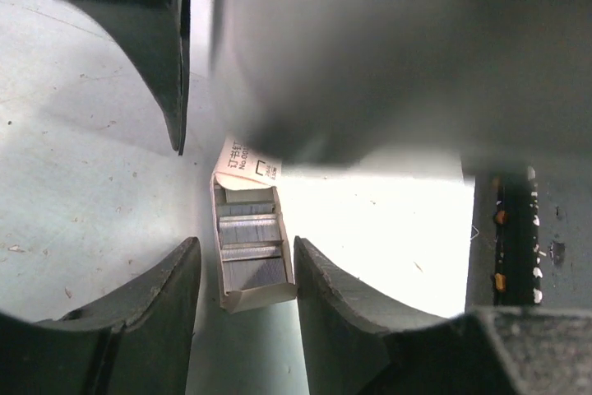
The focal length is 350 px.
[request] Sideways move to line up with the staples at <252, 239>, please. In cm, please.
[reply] right by 0.2cm
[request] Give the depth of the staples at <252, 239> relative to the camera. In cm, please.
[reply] about 14.9cm
